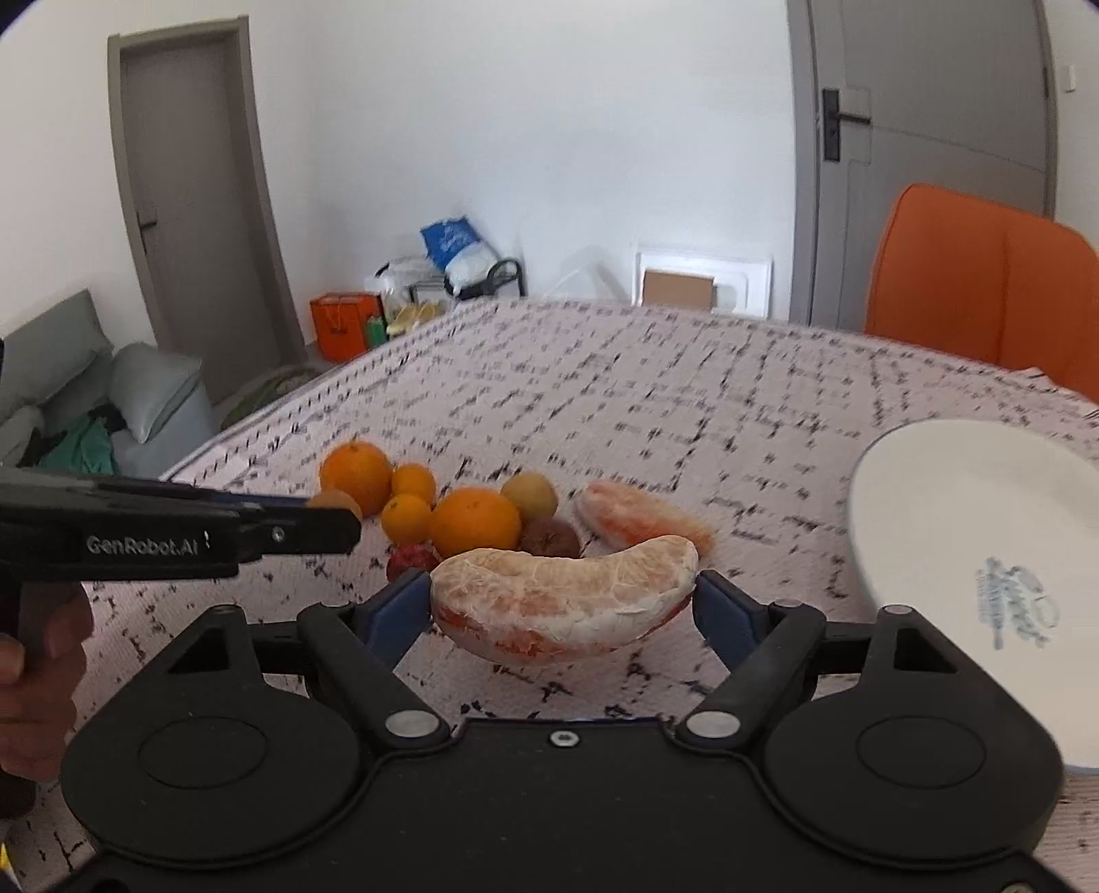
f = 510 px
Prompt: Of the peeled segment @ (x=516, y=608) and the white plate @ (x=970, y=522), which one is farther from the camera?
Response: The white plate

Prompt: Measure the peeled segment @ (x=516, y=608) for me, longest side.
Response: 6.5 cm

